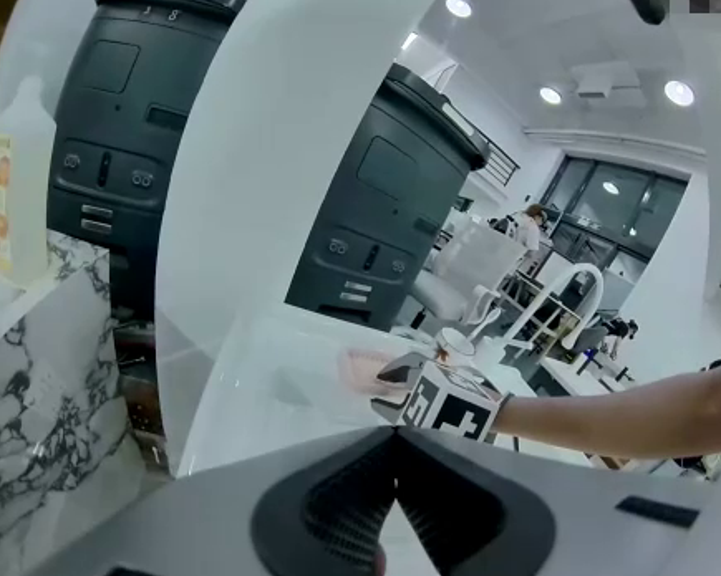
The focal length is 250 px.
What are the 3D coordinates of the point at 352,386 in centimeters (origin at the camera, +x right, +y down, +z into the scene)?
(-1.4, 14.6, 35.4)

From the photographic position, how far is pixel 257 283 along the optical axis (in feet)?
1.266

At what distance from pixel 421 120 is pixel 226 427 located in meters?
0.755

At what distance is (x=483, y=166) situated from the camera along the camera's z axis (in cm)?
73.2

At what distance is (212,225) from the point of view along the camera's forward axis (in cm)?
33.3

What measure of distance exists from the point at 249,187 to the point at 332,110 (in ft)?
0.488

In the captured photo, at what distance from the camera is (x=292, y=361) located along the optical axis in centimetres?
33.9

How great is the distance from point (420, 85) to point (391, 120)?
10.9 centimetres

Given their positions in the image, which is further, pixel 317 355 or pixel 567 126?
pixel 567 126

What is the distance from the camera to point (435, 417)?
0.630 ft

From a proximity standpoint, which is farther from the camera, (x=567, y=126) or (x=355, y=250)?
(x=567, y=126)

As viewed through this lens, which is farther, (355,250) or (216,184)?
(355,250)

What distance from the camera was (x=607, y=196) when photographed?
3.833 meters

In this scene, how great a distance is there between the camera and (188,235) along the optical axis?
331mm

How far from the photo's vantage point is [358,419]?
31.0cm

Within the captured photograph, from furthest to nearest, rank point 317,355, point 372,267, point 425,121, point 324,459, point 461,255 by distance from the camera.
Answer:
point 461,255 → point 372,267 → point 425,121 → point 317,355 → point 324,459

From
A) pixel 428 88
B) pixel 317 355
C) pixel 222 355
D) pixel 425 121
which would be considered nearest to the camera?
pixel 222 355

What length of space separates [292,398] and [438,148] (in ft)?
2.366

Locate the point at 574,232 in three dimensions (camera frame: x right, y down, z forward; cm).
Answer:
(476.3, -135.1, 444.5)

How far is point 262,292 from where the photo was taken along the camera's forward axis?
394 millimetres

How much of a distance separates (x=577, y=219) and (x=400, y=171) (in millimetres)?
6171

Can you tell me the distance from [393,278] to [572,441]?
2.311 ft

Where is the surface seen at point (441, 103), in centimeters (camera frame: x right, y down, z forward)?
(18.8, -46.3, 52.7)
